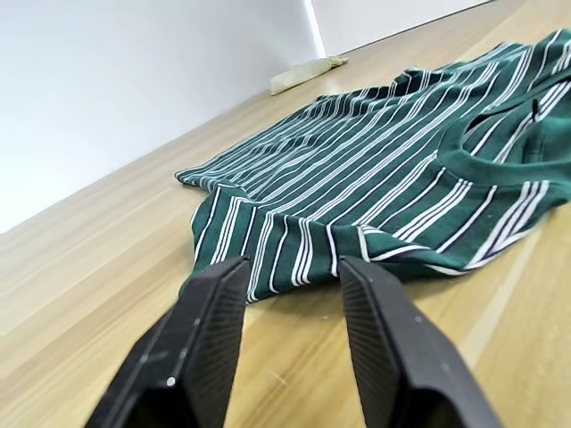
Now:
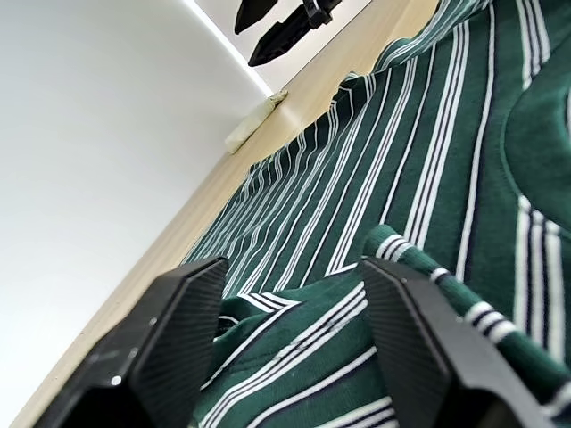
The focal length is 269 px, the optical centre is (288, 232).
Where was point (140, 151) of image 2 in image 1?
[189, 52]
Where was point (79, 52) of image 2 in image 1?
out of view
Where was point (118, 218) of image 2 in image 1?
[146, 106]
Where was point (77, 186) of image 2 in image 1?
[121, 57]
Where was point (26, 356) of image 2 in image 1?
[18, 192]
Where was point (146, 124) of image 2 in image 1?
[204, 29]
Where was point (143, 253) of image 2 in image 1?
[155, 149]
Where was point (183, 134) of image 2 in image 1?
[233, 55]
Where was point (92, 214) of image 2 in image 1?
[124, 90]
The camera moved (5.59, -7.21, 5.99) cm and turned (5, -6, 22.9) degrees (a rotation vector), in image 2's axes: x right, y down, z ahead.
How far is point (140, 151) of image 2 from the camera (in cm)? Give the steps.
In image 1: (189, 52)
Lens distortion: small
Corrected for the turn = (189, 52) rotated by (-5, 6, -22.9) degrees = (171, 132)
Disparity in x = 171 - 140 = 31 px
Pixels from centre = 171 - 288 = -117 px
Depth = (focal length · move right - pixels from centre · move ahead) / disparity = (269 · 5.59 - (-117) · 5.99) / 31 = (1503.71 - (-700.83)) / 31 = 2204.54 / 31 = 71.1 cm
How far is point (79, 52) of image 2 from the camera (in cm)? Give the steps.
In image 1: out of view, so can't triangulate
Depth by eye ≈ 64.7 cm
